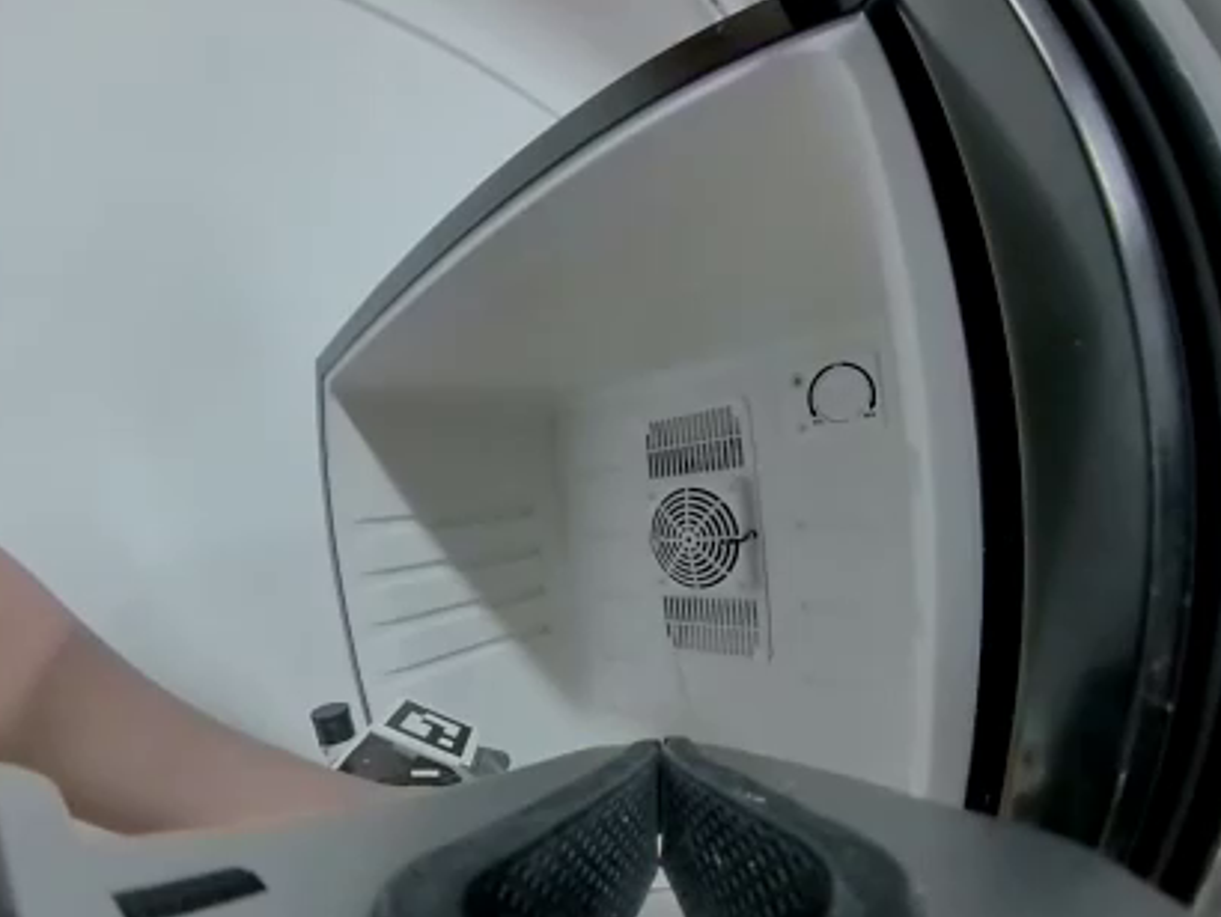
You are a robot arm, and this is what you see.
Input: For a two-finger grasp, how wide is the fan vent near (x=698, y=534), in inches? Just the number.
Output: 2.9
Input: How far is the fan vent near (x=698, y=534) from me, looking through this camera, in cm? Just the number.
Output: 34.1
